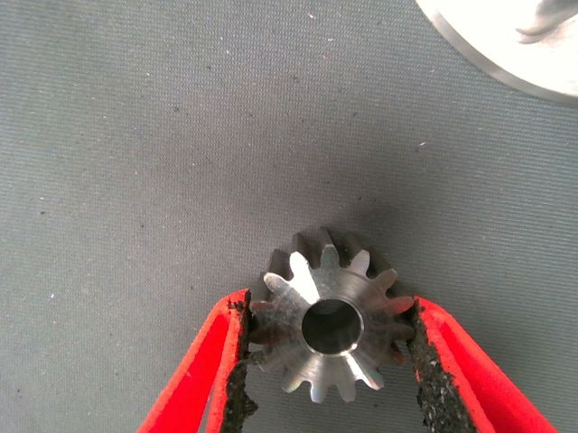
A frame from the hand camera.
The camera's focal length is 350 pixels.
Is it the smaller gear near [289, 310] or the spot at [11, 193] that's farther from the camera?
The spot at [11, 193], I'd say.
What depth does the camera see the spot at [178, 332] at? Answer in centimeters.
Around 11.9 cm.
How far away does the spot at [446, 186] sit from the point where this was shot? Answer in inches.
Close to 4.4 in.
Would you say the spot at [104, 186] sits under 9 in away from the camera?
Yes
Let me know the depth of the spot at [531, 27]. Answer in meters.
The depth is 0.097 m.
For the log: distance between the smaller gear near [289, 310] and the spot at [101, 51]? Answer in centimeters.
They're about 9.5 cm apart.
